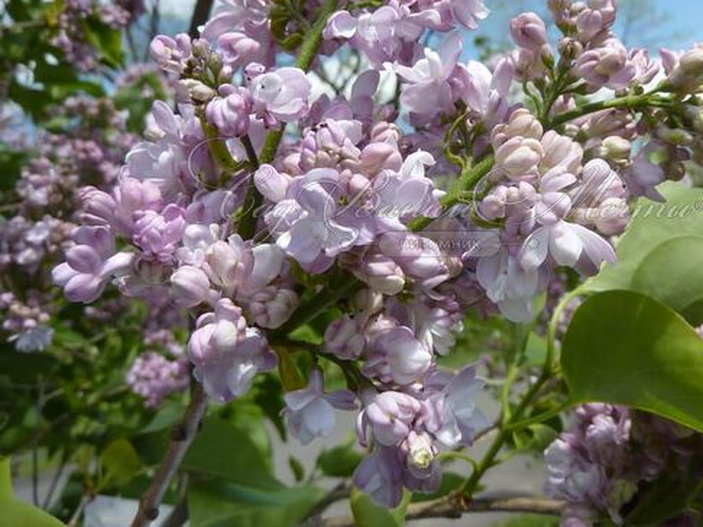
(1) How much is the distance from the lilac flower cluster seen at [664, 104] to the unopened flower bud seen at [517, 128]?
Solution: 4.0 cm
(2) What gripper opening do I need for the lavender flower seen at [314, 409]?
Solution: 1.4 cm
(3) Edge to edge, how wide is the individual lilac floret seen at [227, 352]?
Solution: 1.9 cm
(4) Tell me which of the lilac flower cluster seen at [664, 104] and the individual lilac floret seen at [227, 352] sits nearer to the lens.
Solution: the individual lilac floret
